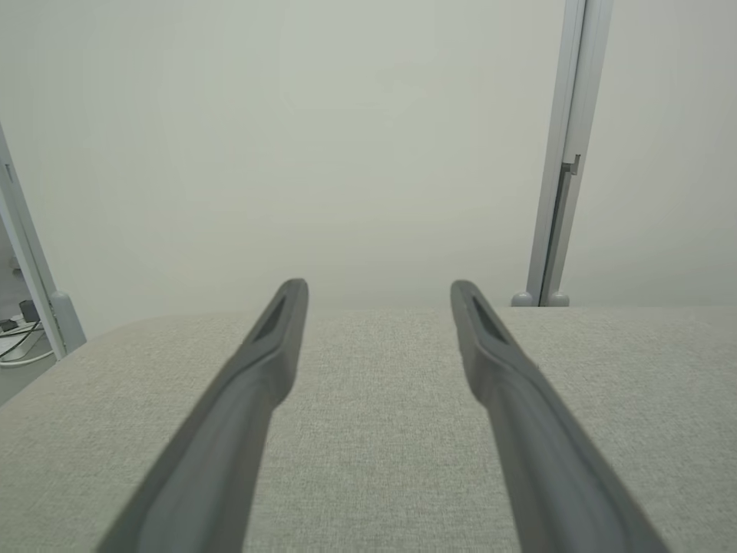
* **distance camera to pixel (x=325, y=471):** 24.3 centimeters
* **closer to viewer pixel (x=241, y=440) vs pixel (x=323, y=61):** pixel (x=241, y=440)
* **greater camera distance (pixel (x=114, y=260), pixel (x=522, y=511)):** pixel (x=114, y=260)
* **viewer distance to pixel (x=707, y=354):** 32.2 centimeters
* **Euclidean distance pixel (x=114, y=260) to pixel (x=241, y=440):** 87.1 centimeters
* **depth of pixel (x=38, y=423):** 31.0 centimeters
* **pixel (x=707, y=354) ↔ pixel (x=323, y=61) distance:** 62.3 centimeters
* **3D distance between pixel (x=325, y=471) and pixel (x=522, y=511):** 20.7 centimeters
